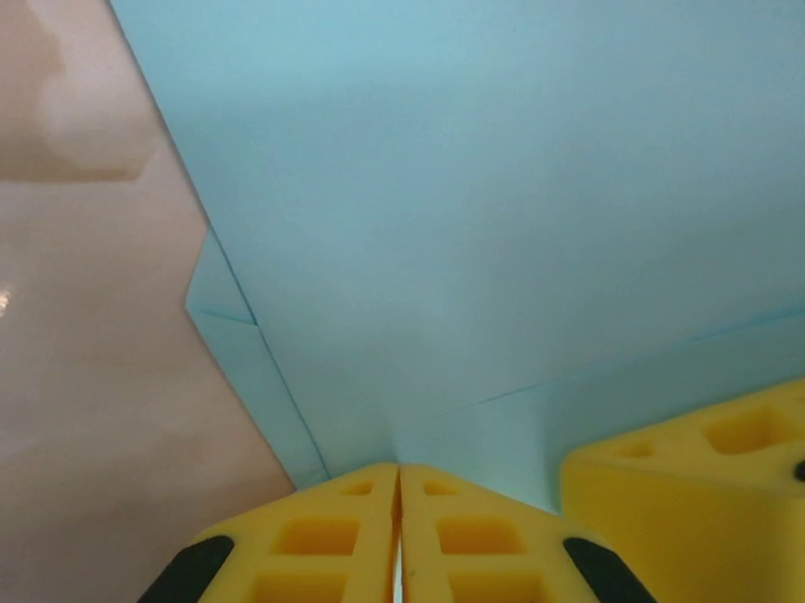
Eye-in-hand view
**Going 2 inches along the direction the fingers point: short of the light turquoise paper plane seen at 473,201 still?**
no

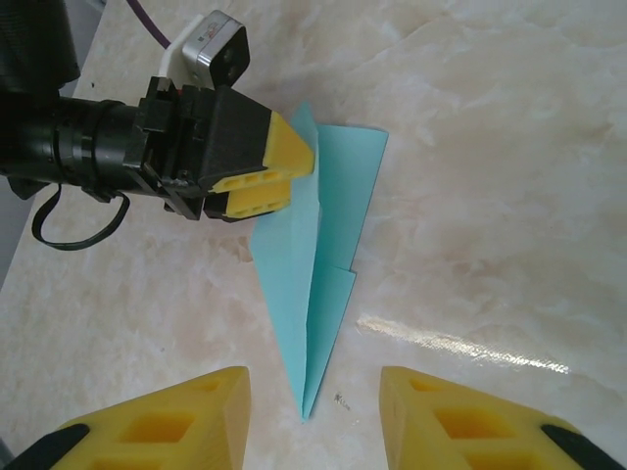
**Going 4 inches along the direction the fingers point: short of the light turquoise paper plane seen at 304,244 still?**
yes

